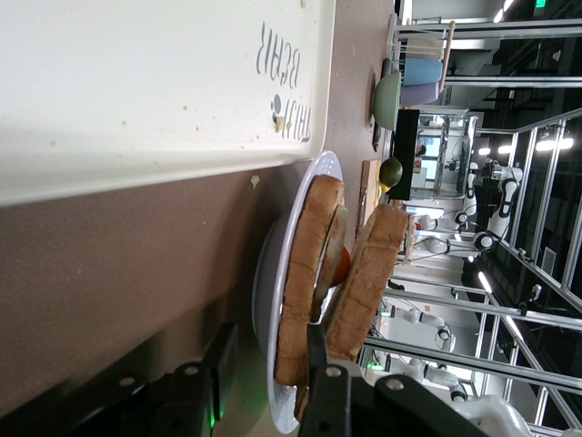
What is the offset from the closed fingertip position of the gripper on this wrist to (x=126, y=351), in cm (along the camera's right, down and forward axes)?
(-5.2, -1.4, -3.3)

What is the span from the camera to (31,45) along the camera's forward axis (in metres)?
0.09

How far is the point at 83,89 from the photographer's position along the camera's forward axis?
100 millimetres

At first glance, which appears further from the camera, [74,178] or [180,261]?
[180,261]

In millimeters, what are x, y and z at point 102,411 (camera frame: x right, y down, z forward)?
(-53, 53, 97)

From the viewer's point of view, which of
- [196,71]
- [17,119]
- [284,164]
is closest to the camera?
[17,119]

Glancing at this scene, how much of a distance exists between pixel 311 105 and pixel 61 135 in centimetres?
26.0

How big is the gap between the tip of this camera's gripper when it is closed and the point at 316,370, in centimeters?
4.9

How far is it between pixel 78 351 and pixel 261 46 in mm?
183

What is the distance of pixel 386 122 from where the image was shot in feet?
2.71

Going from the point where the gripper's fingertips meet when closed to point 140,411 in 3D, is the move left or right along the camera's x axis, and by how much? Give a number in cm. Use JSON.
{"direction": "left", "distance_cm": 3.6}

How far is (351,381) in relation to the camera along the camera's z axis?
0.377 feet

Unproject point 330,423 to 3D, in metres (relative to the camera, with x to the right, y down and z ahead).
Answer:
(0.009, 0.050, 0.087)

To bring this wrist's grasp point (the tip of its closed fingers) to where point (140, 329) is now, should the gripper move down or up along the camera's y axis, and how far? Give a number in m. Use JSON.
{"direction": "up", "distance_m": 0.021}

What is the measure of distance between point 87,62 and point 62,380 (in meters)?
0.09

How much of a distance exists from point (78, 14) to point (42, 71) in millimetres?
21

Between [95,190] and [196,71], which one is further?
[196,71]

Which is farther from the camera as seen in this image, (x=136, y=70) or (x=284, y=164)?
(x=284, y=164)

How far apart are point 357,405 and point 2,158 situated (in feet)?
0.38

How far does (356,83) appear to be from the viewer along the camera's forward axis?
569mm

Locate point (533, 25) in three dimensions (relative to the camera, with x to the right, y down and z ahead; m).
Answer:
(0.733, -0.605, 1.072)

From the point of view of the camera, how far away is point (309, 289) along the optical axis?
216 mm

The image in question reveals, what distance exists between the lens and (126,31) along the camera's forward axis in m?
0.11

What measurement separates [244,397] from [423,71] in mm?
1072

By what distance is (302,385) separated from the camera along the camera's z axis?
0.21 meters

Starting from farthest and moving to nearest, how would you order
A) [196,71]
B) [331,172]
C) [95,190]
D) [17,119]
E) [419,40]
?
[419,40] → [331,172] → [196,71] → [95,190] → [17,119]

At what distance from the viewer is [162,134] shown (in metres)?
0.14
